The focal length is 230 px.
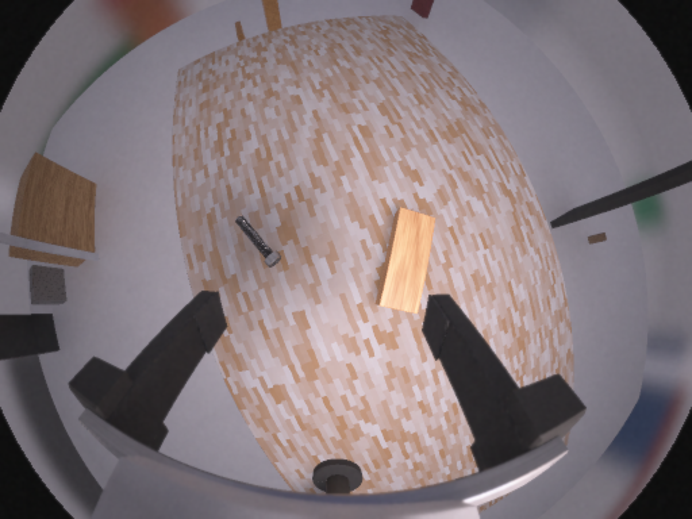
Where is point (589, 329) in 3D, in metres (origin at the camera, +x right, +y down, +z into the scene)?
(2.316, 0.661, 1.272)

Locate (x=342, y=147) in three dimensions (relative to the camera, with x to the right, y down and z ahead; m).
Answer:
(-0.006, -0.189, 0.367)

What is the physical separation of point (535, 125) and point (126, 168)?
147.32 inches

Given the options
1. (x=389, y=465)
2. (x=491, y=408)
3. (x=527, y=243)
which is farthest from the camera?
(x=527, y=243)

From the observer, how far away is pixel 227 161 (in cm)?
35.5

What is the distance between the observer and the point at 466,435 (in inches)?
12.53

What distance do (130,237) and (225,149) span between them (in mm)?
1570

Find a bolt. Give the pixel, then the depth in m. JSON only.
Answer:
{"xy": [258, 242], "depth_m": 0.323}

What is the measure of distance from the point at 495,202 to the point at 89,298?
2.590 m

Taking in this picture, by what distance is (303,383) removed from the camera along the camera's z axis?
1.053 feet

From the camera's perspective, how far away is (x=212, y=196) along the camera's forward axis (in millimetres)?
347

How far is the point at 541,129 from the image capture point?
1474 mm

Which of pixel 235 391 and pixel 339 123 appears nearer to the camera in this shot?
pixel 235 391

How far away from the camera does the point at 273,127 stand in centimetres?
36.6

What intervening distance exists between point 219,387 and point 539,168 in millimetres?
2878

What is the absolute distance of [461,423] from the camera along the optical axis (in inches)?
12.65

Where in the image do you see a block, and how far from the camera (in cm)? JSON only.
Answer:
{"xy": [406, 261], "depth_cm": 31.5}

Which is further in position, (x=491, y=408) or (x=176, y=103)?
(x=176, y=103)

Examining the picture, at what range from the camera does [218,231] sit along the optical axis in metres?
0.341
